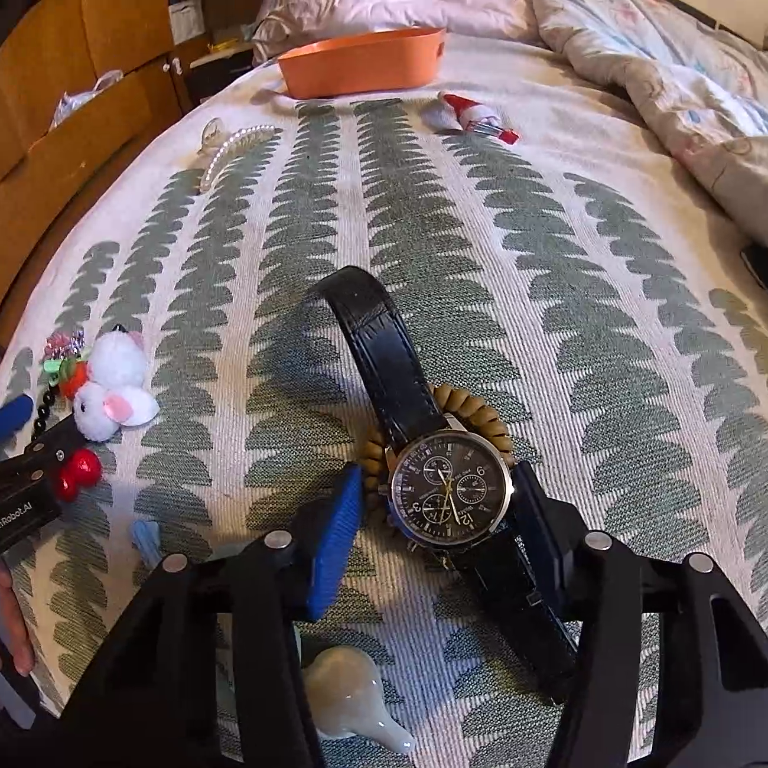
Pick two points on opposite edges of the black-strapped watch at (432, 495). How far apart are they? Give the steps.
Physical size ~ 3.7 cm
Edge pixels: (394, 517), (501, 457)
Size in the image = sqrt((501 - 394)**2 + (517 - 457)**2) = 123 px
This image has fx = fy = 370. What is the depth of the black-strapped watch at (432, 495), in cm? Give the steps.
Depth = focal length * physical size / size in the image = 370 * 3.7 / 123 = 11.1 cm
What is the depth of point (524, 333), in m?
0.139
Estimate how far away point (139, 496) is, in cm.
11.5
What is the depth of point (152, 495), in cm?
11.6
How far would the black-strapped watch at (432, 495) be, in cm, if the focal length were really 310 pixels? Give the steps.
Depth = focal length * physical size / size in the image = 310 * 3.7 / 123 = 9.3 cm
